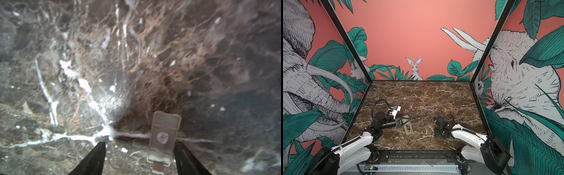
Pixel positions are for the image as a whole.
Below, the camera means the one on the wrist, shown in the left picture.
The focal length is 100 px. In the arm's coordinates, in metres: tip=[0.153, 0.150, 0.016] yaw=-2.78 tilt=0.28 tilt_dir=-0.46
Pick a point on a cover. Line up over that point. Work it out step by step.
Cover: at (164, 136)
Going straight down, the gripper lands at: (139, 140)
Offset right in the image ≈ 0.024 m
Offset up in the image ≈ 0.011 m
Image right, in the arm's axes = (cos(yaw), sin(yaw)) = (cos(-2.78), sin(-2.78)) = (-0.935, -0.354)
Image up, in the arm's axes = (-sin(yaw), cos(yaw)) = (0.354, -0.935)
Move = offset right * image right + offset up * image up = 0.024 * (-0.935, -0.354) + 0.011 * (0.354, -0.935) = (-0.019, -0.019) m
New position = tip + move = (0.153, 0.150) + (-0.019, -0.019) = (0.134, 0.131) m
Distance to move = sqrt((-0.019)^2 + (-0.019)^2) = 0.027 m
Lined up before the move (within 0.02 m)? 0.027 >= 0.02, so no
